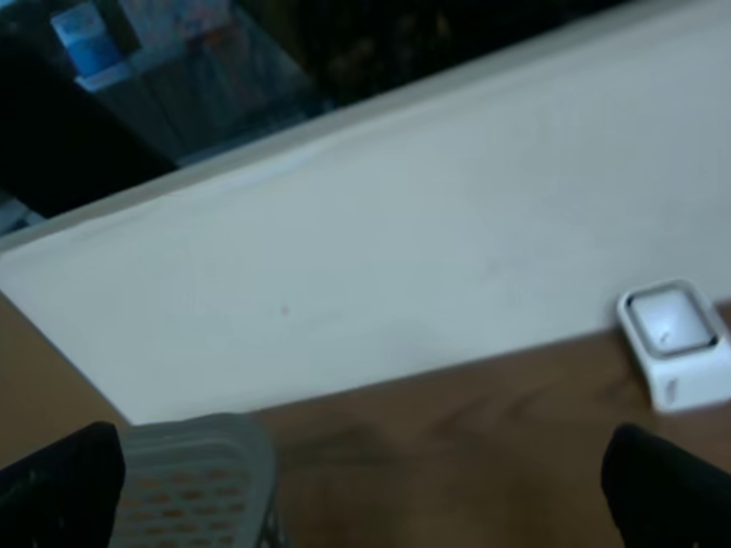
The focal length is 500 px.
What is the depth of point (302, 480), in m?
0.649
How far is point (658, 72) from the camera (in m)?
0.482
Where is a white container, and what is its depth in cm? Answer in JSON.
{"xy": [681, 340], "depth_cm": 53.3}
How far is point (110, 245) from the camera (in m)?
0.617
